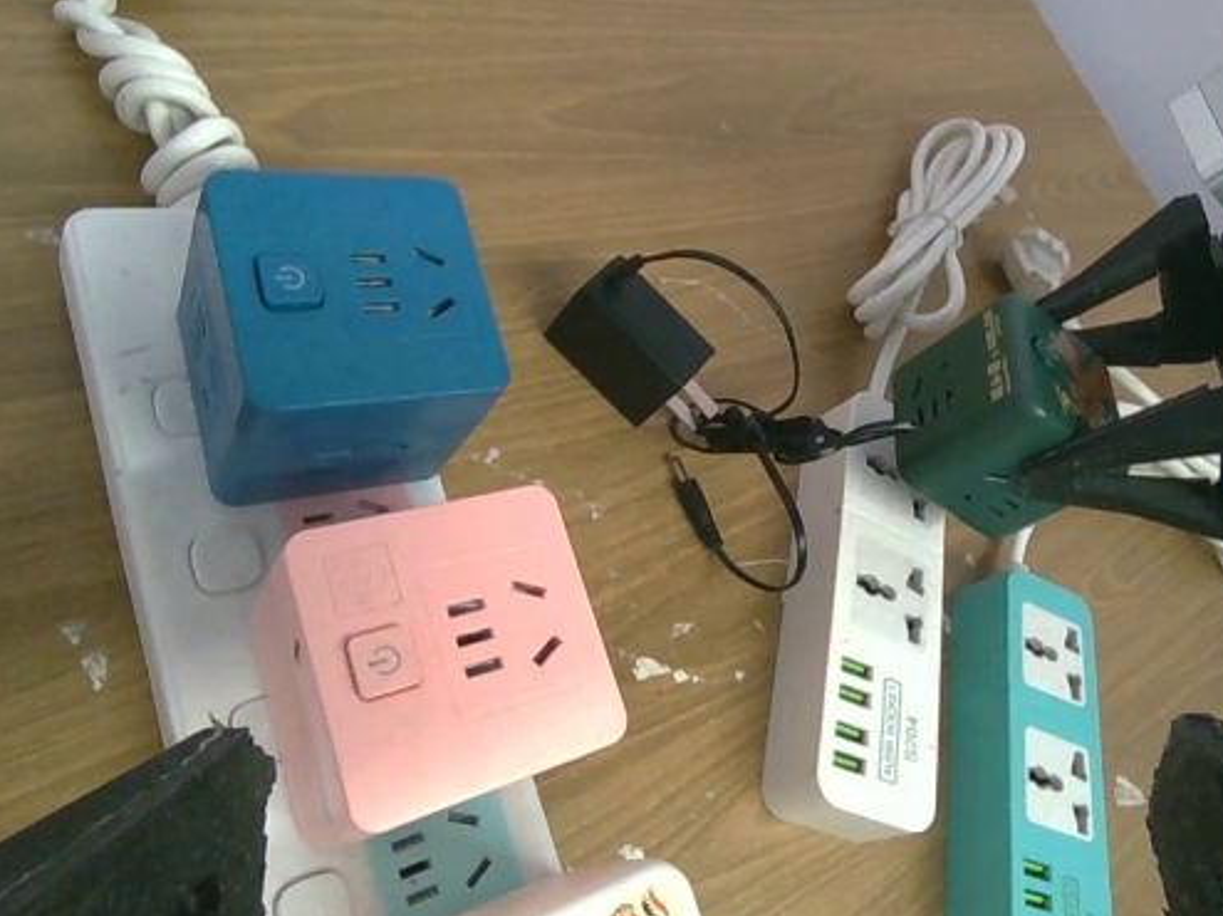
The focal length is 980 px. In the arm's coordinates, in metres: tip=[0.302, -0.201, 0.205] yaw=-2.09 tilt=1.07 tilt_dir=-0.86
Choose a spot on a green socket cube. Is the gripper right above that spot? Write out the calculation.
Green socket cube: at (993, 407)
Spot straight below the gripper: (332, 903)
Error right in the picture: about 0.163 m
Error up in the picture: about 0.144 m
Picture right, in the arm's axes = (cos(yaw), sin(yaw)) = (cos(-2.09), sin(-2.09)) = (-0.496, -0.868)
Picture up, in the arm's axes = (-sin(yaw), cos(yaw)) = (0.868, -0.496)
Move = error right * picture right + error up * picture up = 0.163 * (-0.496, -0.868) + 0.144 * (0.868, -0.496) = (0.044, -0.213) m
Goal = tip + move = (0.302, -0.201) + (0.044, -0.213) = (0.346, -0.414) m
Distance to move = sqrt(0.044^2 + (-0.213)^2) = 0.217 m
Lined up (within 0.02 m)? 0.217 >= 0.02, so no
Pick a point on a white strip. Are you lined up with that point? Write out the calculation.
White strip: at (862, 639)
Spot straight below the gripper: (332, 903)
Error right in the picture: about 0.159 m
Error up in the picture: about 0.086 m
Picture right, in the arm's axes = (cos(yaw), sin(yaw)) = (cos(-2.09), sin(-2.09)) = (-0.496, -0.868)
Picture up, in the arm's axes = (-sin(yaw), cos(yaw)) = (0.868, -0.496)
Move = error right * picture right + error up * picture up = 0.159 * (-0.496, -0.868) + 0.086 * (0.868, -0.496) = (-0.004, -0.181) m
Goal = tip + move = (0.302, -0.201) + (-0.004, -0.181) = (0.298, -0.382) m
Distance to move = sqrt((-0.004)^2 + (-0.181)^2) = 0.181 m
Lined up (within 0.02 m)? 0.181 >= 0.02, so no
